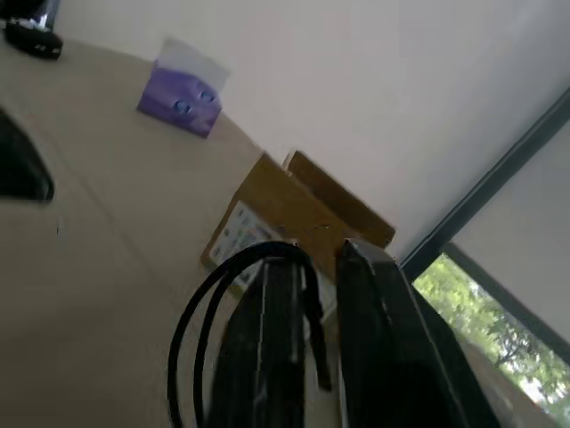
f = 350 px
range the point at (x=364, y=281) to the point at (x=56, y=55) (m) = 0.59
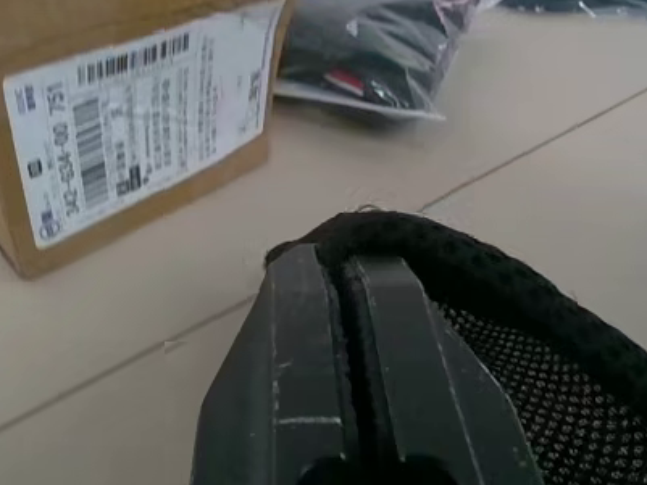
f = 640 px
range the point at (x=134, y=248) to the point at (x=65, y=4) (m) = 0.11
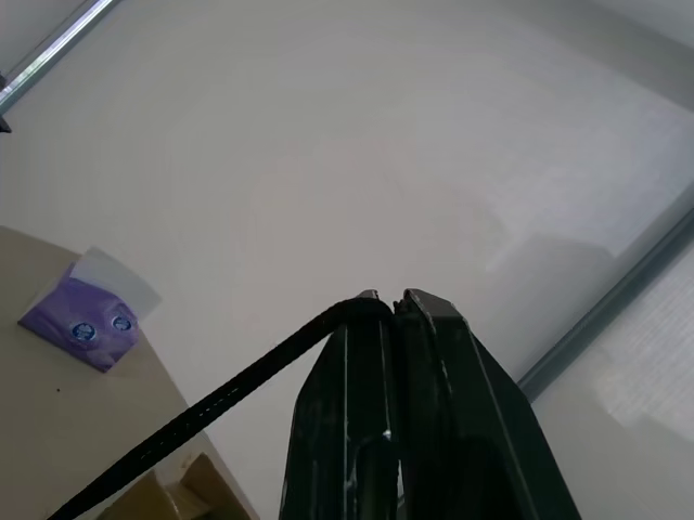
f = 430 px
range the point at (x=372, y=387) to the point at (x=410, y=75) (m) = 0.84
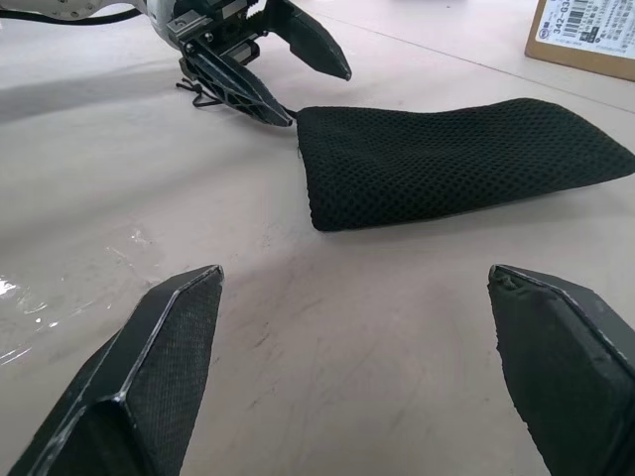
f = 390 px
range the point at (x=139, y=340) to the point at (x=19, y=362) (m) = 0.09
